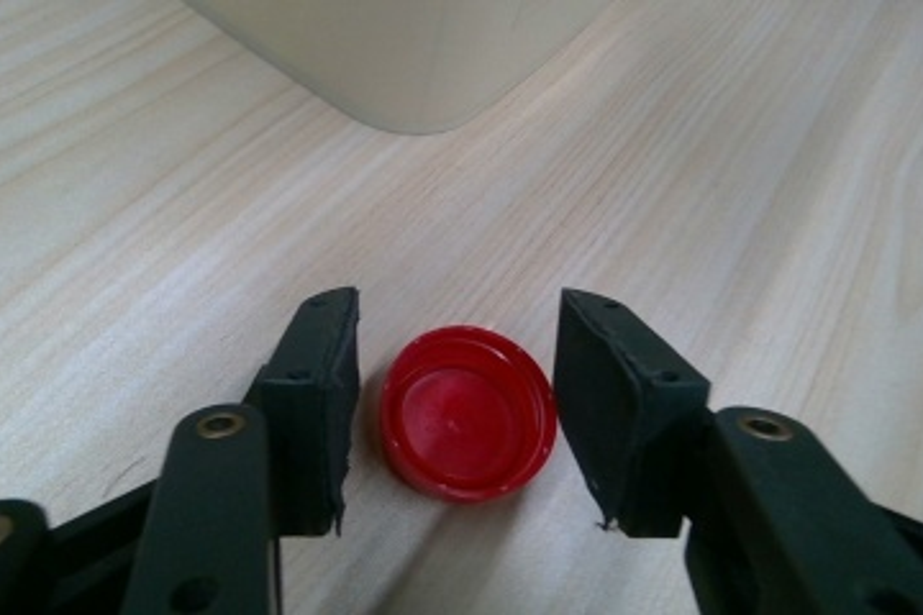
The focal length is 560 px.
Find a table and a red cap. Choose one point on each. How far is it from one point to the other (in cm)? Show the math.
Table: pixel (62, 193), depth ≈ 12.7 cm
Red cap: pixel (465, 411), depth ≈ 11.3 cm
Gap in the image plane ≈ 10.2 cm
Depth gap = 12.7 − 11.3 = 1.4 cm
Distance = √(gap in the image plane² + depth gap²) = √(10.2² + 1.4²) = 10.3 cm
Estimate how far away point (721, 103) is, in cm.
17.8
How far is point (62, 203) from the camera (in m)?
0.12
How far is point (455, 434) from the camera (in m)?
0.11
